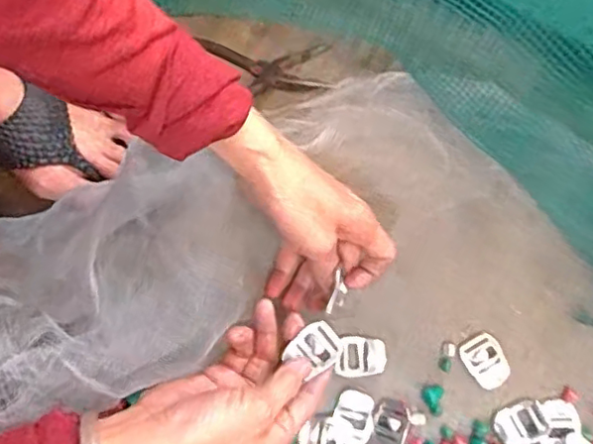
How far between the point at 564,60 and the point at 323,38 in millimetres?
196

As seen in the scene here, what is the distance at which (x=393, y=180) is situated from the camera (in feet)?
1.535

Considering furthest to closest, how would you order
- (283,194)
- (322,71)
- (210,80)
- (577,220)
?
(322,71)
(577,220)
(283,194)
(210,80)

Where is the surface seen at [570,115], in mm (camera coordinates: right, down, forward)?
(215, -84, 488)

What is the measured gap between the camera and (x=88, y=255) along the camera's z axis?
1.333 feet

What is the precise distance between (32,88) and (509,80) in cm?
37.2

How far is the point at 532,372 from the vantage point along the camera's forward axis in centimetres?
47.9

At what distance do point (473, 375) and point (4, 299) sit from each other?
339 mm

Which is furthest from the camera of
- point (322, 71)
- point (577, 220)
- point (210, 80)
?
point (322, 71)

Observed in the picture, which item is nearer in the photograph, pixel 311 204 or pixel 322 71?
pixel 311 204

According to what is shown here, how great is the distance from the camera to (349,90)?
1.499 feet

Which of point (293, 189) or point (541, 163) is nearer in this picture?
point (293, 189)

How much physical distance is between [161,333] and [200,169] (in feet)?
0.390

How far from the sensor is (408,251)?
482 millimetres

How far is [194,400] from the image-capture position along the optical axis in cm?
35.6

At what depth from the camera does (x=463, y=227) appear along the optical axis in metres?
0.478

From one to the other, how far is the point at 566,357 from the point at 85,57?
15.78 inches

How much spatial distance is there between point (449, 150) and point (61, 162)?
0.944 feet

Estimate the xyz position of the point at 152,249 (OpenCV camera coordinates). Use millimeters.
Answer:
(-92, 17, 398)

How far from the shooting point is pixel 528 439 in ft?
1.502

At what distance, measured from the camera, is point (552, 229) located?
462 millimetres

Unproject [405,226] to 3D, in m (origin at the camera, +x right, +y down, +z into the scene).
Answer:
(0.084, 0.003, 0.478)

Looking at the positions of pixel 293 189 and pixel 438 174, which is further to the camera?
pixel 438 174
